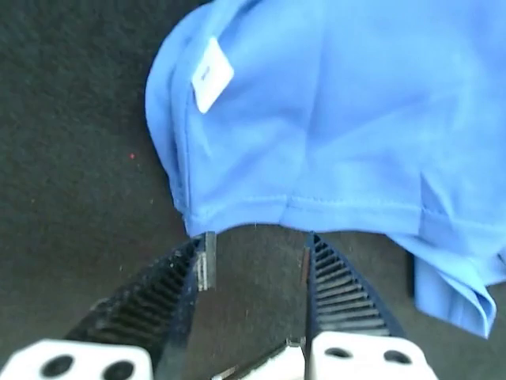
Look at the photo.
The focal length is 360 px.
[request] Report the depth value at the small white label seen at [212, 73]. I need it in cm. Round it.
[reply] The depth is 14 cm.
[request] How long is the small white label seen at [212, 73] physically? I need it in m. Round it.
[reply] 0.02 m or so.
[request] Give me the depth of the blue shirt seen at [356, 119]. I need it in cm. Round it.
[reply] I'd say 16 cm.
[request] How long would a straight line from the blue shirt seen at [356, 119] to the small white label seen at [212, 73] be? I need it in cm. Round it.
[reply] Roughly 7 cm in a straight line.
